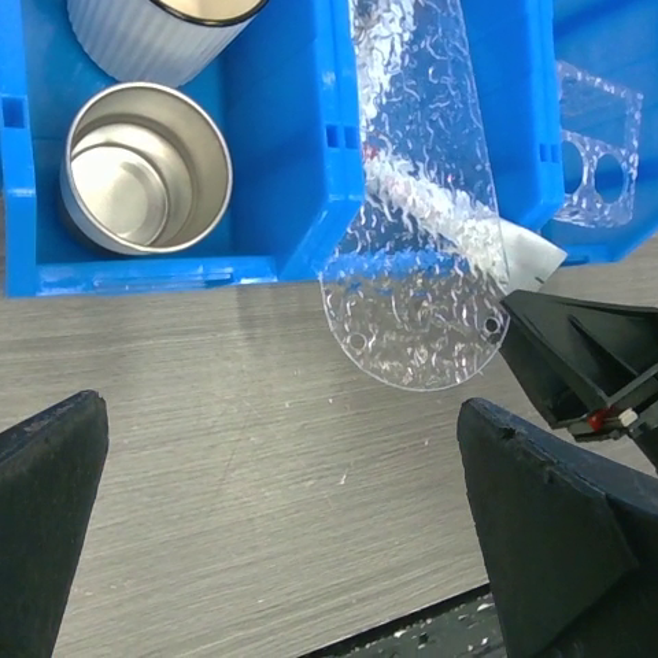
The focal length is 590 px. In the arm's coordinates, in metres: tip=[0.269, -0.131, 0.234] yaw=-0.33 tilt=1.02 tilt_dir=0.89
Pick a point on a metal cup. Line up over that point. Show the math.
Metal cup: at (147, 174)
Going straight down, the gripper lands at: (102, 382)
Error right in the image ≈ 0.018 m
Error up in the image ≈ 0.119 m
Image right, in the arm's axes = (cos(yaw), sin(yaw)) = (cos(-0.33), sin(-0.33)) = (0.946, -0.324)
Image up, in the arm's axes = (-sin(yaw), cos(yaw)) = (0.324, 0.946)
Move = error right × image right + error up × image up = 0.018 × (0.946, -0.324) + 0.119 × (0.324, 0.946) = (0.056, 0.107) m
New position = tip + move = (0.269, -0.131) + (0.056, 0.107) = (0.325, -0.024) m
Distance to move = √(0.056² + 0.107²) = 0.121 m
Lined up before the move (within 0.02 m)? 0.121 ≥ 0.02, so no
